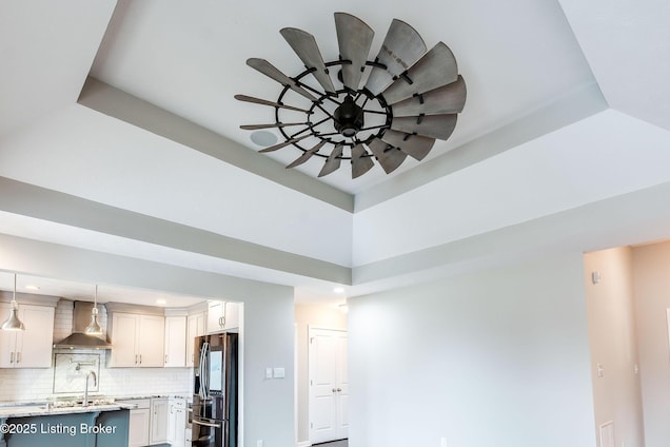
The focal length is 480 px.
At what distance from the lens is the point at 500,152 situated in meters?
3.87

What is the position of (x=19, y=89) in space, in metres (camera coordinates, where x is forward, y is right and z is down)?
(2.66, -1.76, -0.75)

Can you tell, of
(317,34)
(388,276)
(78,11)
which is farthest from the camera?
(388,276)

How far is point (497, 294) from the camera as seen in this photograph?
17.7ft

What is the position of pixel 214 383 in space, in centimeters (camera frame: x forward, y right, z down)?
(559, -142, 188)

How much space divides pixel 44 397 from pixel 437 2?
24.5ft

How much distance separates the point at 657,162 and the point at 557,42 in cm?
137

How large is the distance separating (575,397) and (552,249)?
1.44m

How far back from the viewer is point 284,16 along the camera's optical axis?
271 cm

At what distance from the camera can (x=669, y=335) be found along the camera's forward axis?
6077 millimetres

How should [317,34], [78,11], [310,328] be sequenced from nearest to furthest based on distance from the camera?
[78,11], [317,34], [310,328]

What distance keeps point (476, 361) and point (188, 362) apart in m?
4.90

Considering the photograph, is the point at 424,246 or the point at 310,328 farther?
the point at 310,328

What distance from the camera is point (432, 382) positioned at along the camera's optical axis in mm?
5849

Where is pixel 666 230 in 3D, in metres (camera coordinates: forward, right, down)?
(4.01, 2.80, 0.06)

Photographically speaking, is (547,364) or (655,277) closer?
(547,364)

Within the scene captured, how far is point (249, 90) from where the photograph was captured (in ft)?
11.0

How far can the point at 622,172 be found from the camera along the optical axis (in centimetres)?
367

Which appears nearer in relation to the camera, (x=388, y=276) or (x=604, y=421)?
(x=604, y=421)

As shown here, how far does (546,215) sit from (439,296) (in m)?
2.03

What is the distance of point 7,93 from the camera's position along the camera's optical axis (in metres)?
2.64

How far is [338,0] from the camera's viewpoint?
8.50ft

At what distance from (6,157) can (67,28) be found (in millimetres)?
1519
